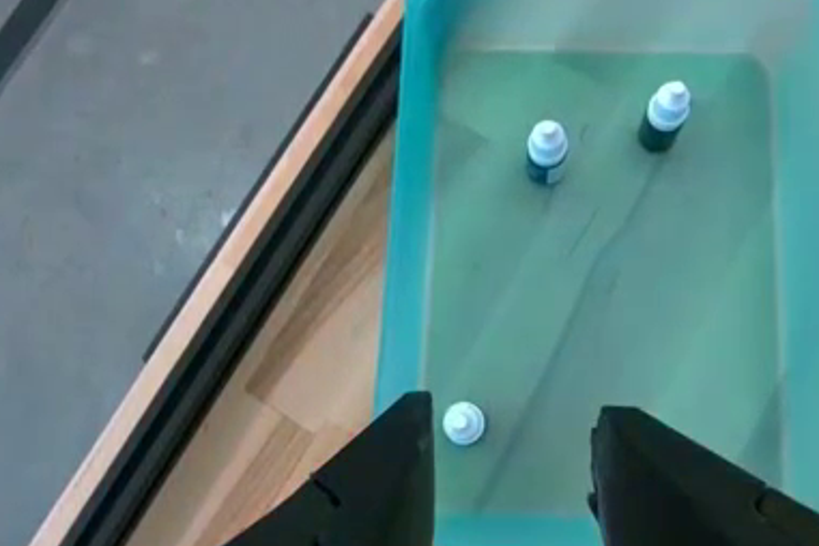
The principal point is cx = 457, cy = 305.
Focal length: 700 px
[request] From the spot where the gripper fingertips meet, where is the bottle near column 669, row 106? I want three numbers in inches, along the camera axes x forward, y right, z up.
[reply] (8.0, 3.4, 4.3)
